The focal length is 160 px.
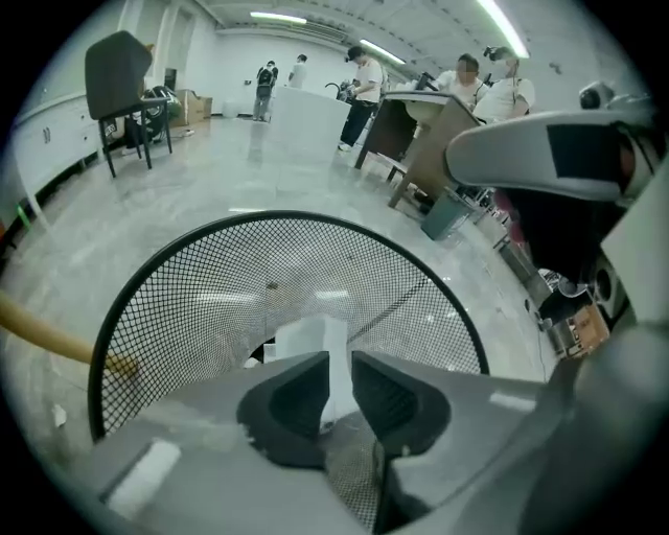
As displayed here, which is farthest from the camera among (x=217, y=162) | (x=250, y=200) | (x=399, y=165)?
(x=399, y=165)

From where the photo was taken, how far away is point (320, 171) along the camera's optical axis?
975mm

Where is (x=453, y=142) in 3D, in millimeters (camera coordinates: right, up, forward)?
(642, 754, 638)

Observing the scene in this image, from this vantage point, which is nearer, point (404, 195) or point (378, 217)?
point (378, 217)

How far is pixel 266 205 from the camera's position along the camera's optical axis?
541 mm

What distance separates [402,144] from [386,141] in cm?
18.1

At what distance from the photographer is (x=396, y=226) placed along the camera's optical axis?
2.651 feet

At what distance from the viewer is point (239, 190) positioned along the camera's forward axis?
0.551 m

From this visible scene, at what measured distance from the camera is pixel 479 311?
0.616 meters

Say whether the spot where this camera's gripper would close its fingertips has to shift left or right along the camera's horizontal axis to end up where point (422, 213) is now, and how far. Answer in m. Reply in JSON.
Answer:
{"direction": "right", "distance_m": 0.658}

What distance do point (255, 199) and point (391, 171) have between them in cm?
152.5

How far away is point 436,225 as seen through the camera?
827 mm

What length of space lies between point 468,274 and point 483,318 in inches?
12.44

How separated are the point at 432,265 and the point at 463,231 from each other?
1241 millimetres

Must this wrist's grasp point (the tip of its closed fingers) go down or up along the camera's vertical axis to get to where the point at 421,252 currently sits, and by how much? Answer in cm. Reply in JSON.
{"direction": "up", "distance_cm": 15.7}

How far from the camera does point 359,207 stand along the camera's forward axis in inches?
31.07

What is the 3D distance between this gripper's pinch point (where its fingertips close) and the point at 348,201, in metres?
0.813

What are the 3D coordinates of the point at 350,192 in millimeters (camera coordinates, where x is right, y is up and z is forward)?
(56, 484, 884)

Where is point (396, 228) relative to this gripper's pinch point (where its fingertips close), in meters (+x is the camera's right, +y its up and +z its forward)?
(0.283, 0.291, 0.679)

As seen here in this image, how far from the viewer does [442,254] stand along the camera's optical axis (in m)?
0.819

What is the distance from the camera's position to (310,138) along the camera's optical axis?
1331 mm

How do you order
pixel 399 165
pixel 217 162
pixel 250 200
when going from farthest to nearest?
pixel 399 165 > pixel 217 162 > pixel 250 200

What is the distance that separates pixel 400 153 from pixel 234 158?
1430mm

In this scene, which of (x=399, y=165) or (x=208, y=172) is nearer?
(x=208, y=172)

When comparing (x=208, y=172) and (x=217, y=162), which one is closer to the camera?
(x=208, y=172)

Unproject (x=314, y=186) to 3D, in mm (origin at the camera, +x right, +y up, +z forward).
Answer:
(-146, 470, 783)

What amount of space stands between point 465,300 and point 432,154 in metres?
0.804
